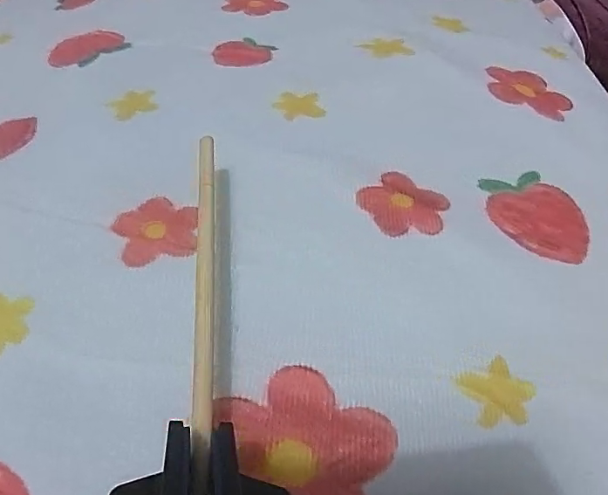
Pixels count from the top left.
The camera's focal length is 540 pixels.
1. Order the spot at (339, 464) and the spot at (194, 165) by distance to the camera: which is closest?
The spot at (339, 464).
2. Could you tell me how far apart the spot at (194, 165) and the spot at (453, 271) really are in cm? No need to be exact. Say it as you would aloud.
Eleven centimetres.
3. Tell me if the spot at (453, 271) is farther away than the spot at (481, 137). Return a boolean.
False
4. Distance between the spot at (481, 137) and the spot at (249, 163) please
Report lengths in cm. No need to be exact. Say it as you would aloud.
Eleven centimetres.
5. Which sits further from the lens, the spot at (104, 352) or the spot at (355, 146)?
The spot at (355, 146).
